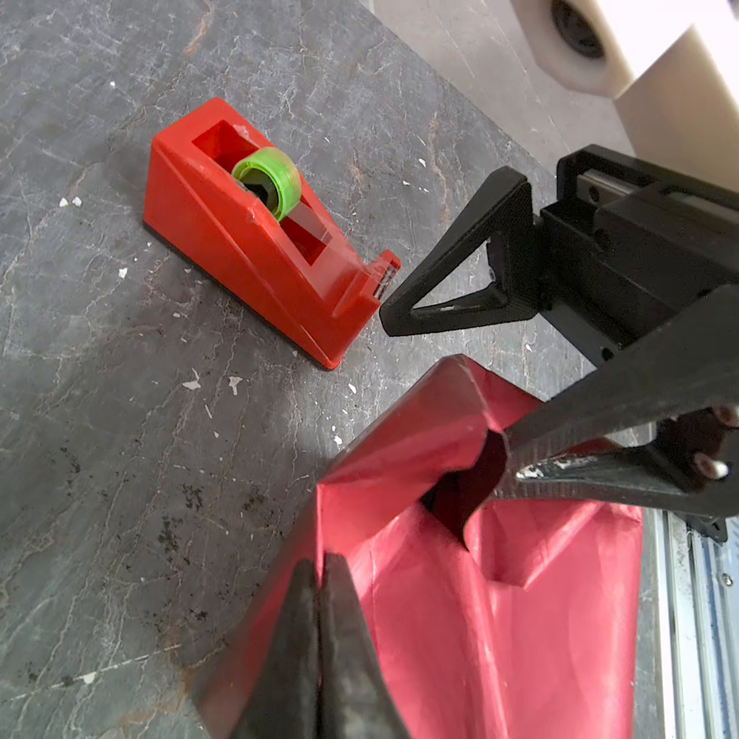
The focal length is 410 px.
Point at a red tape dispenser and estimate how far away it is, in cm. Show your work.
Location: (262, 256)
Opposite edges: (220, 283), (306, 182)
Span in the image = √((306 - 220)² + (283 - 182)²) = 133 px
Actual span ≈ 7.7 cm
Depth = focal length × actual span / span in the image = 410 × 7.7 / 133 = 23.7 cm
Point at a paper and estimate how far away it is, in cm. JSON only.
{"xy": [467, 608], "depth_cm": 12.1}
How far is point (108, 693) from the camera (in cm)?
16.9
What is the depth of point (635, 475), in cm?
11.9
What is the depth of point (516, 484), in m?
0.117
